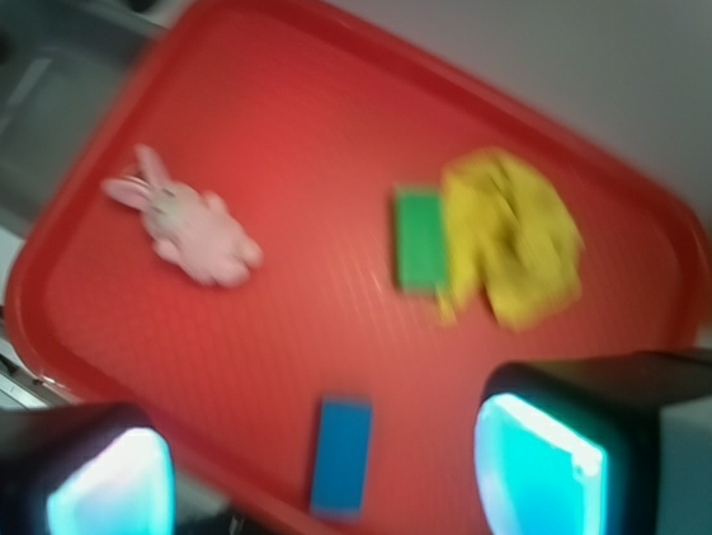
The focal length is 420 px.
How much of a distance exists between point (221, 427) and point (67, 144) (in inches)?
8.35

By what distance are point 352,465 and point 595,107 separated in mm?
292

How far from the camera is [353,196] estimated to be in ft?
0.892

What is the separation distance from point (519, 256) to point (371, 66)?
161mm

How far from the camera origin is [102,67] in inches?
10.56

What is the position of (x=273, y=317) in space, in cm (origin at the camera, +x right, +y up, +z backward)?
(-5.1, -3.1, -25.7)

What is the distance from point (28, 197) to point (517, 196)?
0.316 metres

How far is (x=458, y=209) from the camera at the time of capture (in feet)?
0.874

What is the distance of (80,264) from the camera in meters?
0.248

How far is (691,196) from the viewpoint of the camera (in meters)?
0.291

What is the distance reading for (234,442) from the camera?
24.4 centimetres

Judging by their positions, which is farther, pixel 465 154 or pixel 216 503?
pixel 465 154

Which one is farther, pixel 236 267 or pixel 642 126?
pixel 642 126

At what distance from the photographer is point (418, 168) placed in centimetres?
27.9

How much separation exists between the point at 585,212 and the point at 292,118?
8.18 inches

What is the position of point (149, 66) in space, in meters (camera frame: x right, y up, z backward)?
(-0.136, 0.133, -0.260)

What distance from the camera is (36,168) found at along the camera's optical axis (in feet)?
0.839

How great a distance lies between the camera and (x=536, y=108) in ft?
0.939

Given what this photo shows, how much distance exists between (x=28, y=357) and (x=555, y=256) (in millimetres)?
319

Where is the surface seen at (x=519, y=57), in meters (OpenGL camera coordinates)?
(0.117, 0.149, -0.295)
